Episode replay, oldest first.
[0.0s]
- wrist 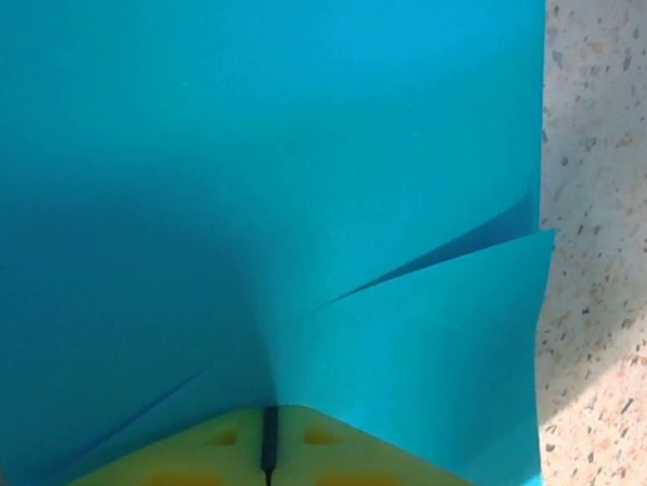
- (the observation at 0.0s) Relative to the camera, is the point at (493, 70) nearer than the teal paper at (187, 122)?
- No
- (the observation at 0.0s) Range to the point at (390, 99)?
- 9.1cm
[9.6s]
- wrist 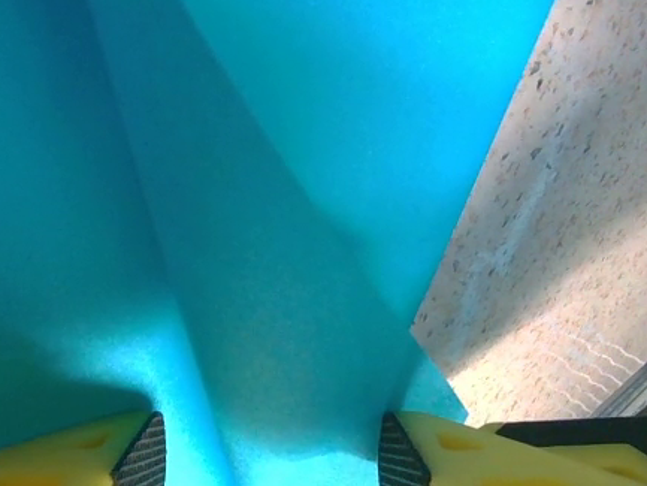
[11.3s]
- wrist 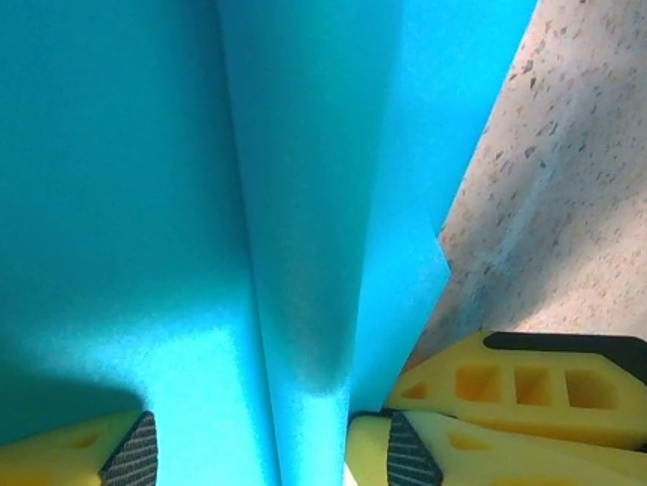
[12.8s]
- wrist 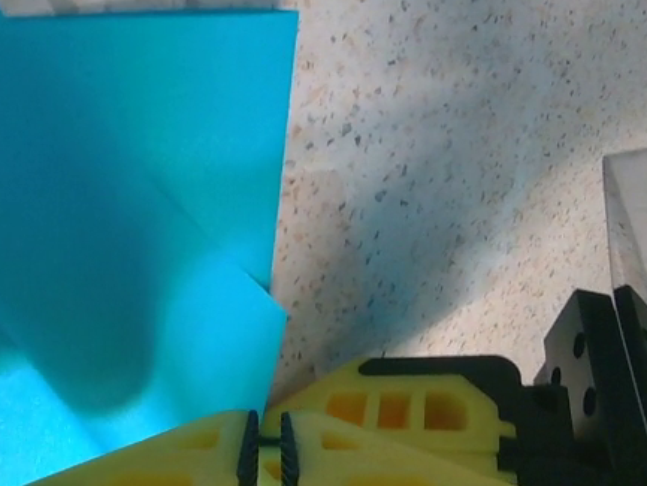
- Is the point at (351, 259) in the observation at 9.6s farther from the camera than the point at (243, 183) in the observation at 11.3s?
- Yes
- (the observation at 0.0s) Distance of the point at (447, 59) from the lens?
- 9.6cm
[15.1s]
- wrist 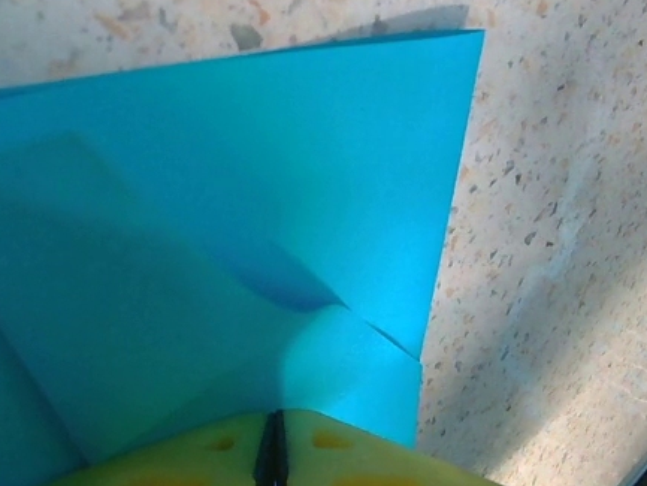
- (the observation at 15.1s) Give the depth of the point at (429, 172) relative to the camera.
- 9.1cm
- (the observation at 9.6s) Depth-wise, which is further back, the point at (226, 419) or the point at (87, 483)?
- The point at (226, 419)
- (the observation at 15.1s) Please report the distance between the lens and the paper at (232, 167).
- 6.5cm
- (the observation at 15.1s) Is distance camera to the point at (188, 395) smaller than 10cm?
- Yes
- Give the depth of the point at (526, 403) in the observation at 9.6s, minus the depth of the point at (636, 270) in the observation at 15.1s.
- 6.6cm
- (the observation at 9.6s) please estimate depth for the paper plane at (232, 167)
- 7.6cm
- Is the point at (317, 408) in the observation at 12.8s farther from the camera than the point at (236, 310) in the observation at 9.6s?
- Yes
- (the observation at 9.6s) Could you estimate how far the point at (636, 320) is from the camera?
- 36.9cm
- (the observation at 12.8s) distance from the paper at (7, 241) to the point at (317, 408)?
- 9.0cm
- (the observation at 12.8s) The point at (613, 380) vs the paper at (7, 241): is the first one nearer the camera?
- No
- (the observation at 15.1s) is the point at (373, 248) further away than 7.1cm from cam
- Yes
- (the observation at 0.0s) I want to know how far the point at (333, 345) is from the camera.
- 9.8cm
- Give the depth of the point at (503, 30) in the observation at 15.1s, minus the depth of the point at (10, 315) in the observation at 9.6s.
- 3.2cm
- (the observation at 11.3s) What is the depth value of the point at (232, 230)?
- 8.1cm
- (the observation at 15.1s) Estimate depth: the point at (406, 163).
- 8.6cm
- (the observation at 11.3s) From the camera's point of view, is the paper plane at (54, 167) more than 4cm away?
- Yes
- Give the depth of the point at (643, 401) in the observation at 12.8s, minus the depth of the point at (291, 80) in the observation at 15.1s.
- 6.9cm
